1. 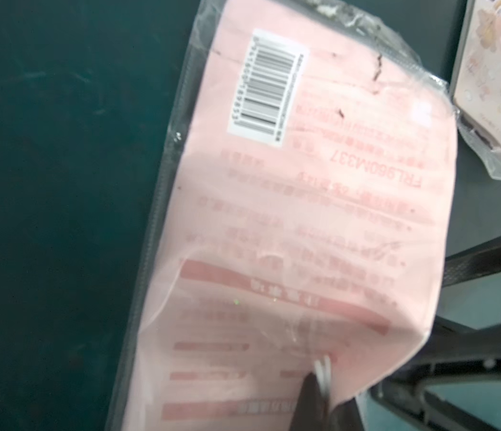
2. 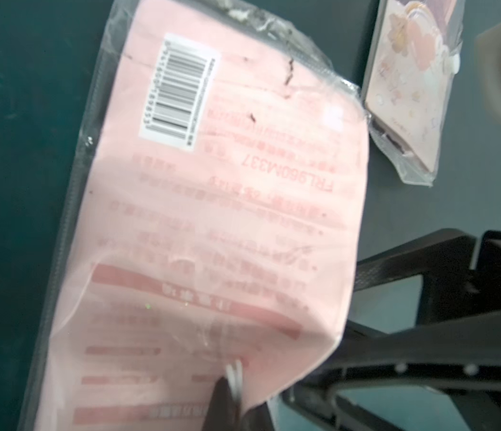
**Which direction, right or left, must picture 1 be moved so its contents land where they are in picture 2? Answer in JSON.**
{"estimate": "left"}

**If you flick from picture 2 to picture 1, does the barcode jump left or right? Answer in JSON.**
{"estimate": "right"}

